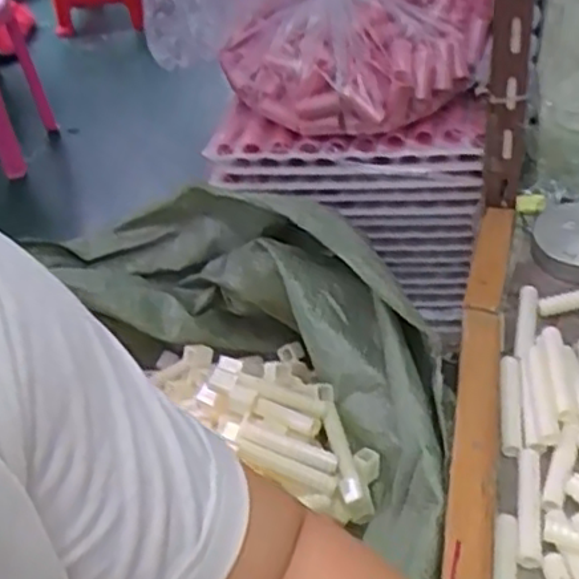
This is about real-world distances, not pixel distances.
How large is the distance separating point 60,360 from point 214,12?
0.71 meters

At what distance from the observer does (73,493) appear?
0.897ft

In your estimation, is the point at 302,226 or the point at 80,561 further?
the point at 302,226

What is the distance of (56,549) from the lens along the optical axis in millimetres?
271

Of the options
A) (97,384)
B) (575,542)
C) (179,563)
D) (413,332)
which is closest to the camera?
(97,384)

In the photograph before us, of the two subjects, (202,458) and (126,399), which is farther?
(202,458)

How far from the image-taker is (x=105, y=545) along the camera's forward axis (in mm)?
289

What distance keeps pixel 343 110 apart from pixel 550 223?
0.22 m

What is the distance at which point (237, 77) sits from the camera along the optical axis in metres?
0.83

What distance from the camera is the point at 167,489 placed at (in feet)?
1.00

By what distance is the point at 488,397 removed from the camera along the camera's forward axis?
52.8 cm

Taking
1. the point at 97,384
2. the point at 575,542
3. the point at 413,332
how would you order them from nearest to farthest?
the point at 97,384, the point at 575,542, the point at 413,332

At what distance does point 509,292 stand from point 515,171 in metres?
0.11

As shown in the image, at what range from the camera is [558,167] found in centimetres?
72.2

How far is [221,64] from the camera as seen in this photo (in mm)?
877

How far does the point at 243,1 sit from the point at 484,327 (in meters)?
0.50

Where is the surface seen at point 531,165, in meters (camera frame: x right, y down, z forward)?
(0.229, -0.117, 0.717)

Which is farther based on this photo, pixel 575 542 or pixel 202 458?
pixel 575 542

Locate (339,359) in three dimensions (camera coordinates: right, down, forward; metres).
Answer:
(0.044, 0.061, 0.683)

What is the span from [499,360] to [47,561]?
37.8 cm

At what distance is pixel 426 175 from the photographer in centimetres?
76.7

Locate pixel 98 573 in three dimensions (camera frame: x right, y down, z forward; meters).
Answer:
(-0.068, 0.102, 0.292)

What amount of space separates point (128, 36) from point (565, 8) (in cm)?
234.0
